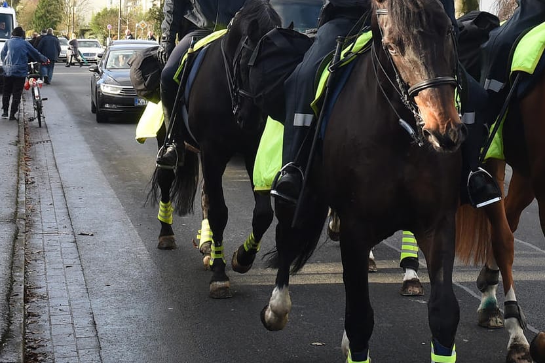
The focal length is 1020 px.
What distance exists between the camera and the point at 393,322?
6.78 meters

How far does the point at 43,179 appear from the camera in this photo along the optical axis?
13.5 m

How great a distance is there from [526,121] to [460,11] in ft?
103

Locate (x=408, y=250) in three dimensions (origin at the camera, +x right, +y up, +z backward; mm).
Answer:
(996, -509, -7657)

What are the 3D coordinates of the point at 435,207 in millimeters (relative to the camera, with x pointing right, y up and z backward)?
(722, -112, -4613)

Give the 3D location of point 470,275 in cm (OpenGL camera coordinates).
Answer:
(158, -75, -838)

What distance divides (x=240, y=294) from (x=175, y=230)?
2577 millimetres

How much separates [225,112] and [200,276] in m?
1.34

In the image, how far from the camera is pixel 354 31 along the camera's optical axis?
5.40m

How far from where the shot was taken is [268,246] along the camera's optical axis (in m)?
9.24

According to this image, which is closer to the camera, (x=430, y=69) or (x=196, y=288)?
(x=430, y=69)

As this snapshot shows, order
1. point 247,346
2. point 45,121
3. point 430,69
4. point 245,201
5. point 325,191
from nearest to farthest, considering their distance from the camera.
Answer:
point 430,69
point 325,191
point 247,346
point 245,201
point 45,121

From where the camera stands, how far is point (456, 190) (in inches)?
185

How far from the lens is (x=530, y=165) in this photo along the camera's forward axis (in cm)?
578

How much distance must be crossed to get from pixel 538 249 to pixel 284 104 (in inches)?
158

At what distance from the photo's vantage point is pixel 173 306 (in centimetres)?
715

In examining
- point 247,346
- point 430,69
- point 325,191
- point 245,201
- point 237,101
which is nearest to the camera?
point 430,69

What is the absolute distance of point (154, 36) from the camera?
71.6 meters

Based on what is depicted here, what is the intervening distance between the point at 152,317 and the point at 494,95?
2.65 m

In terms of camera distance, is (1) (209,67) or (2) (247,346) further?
(1) (209,67)

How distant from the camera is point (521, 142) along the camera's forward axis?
5897 millimetres

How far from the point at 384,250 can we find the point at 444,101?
16.9 ft
